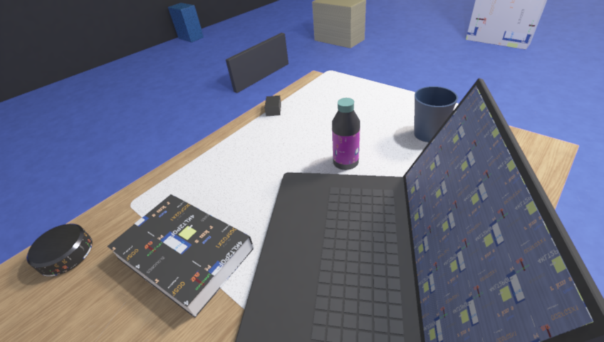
d(point (444,298), the block located at (273,105)) (centimetres): 58
the laptop located at (424,250) / the bottle located at (345,135) distance (centimetres): 24
camera range gap the block located at (273,105) over the bottle located at (345,135) (centimetres): 21
farther object (the laptop located at (424,250) | the can located at (59,249)): can
depth at point (444,298) (centimetres): 36
